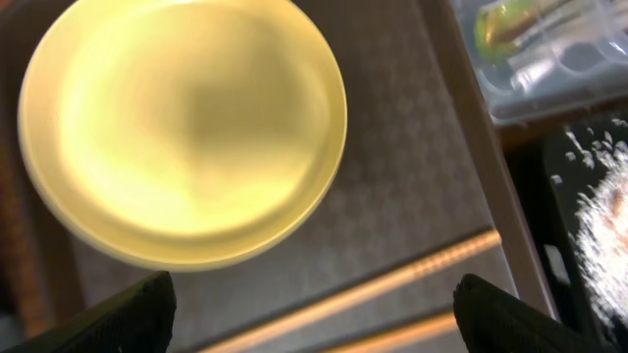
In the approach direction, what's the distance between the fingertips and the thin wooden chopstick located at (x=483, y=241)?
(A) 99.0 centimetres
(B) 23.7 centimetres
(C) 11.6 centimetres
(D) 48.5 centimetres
(C)
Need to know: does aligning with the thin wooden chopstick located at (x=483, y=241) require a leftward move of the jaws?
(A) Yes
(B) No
(B)
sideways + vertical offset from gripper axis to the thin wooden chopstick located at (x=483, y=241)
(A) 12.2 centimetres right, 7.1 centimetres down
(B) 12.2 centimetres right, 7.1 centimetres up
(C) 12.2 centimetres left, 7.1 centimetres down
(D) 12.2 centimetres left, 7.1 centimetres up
(A)
